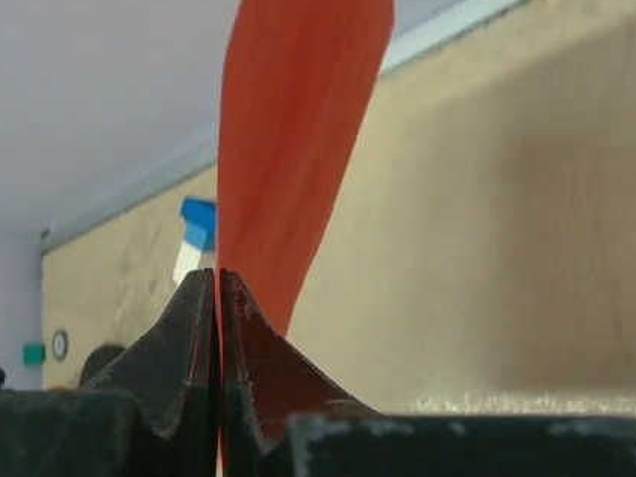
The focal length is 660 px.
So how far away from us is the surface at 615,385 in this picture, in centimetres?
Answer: 37.3 centimetres from the camera.
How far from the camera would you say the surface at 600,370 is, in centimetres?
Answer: I'd estimate 37.8 centimetres.
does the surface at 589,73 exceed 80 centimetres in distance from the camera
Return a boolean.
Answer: false
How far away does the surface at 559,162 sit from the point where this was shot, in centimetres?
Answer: Depth: 40.2 centimetres.
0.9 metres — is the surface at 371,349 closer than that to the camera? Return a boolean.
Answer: true
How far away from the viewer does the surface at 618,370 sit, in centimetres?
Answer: 37.2 centimetres or so.
